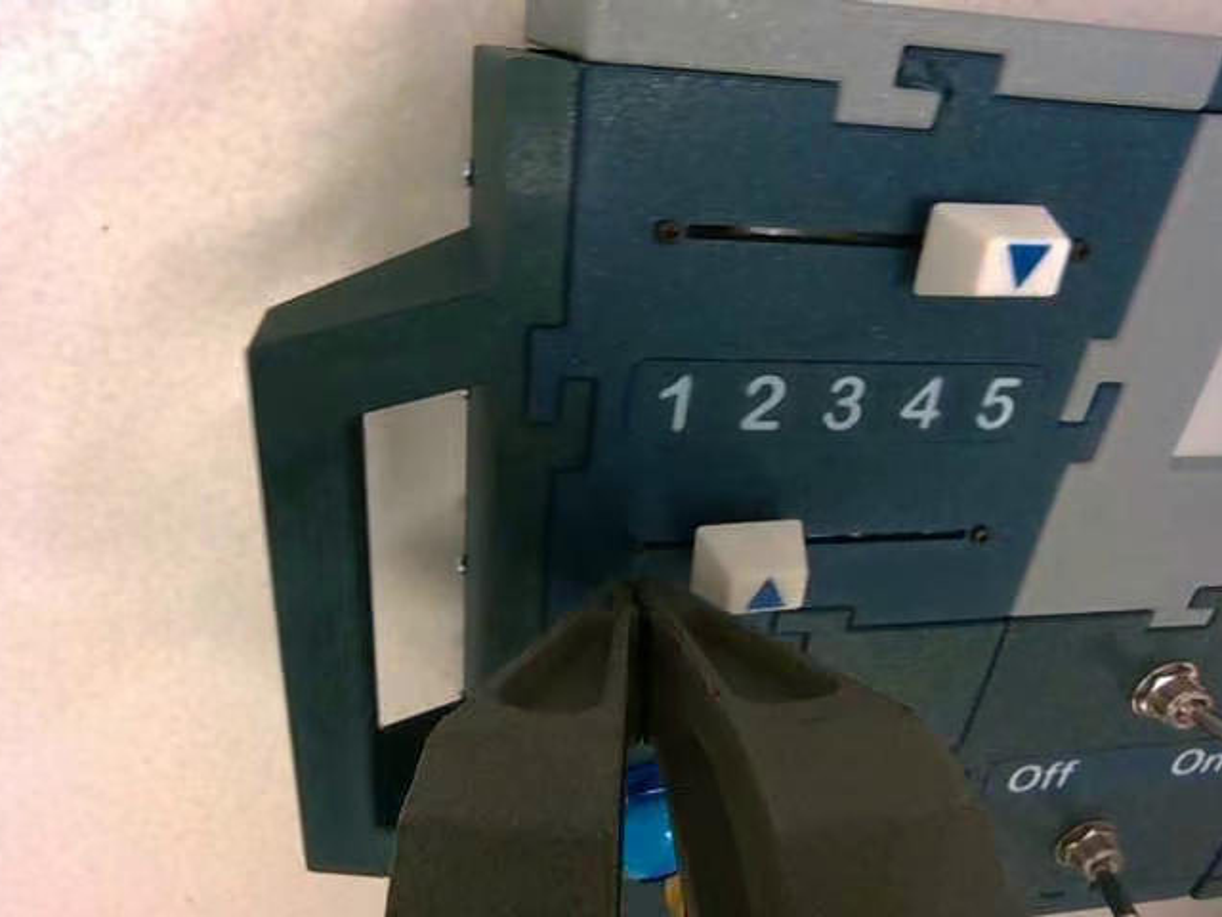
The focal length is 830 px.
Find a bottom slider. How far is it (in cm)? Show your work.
Location: (751, 568)
Edges: (692, 571), (809, 564)
Size in the image = √((809 − 692)² + (571 − 564)²) = 117 px
Actual size ≈ 2.0 cm
Depth = focal length × actual size ÷ size in the image = 830 × 2.0 ÷ 117 = 14.2 cm
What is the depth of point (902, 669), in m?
0.176
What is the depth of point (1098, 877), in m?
0.218
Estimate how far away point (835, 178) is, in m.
0.123
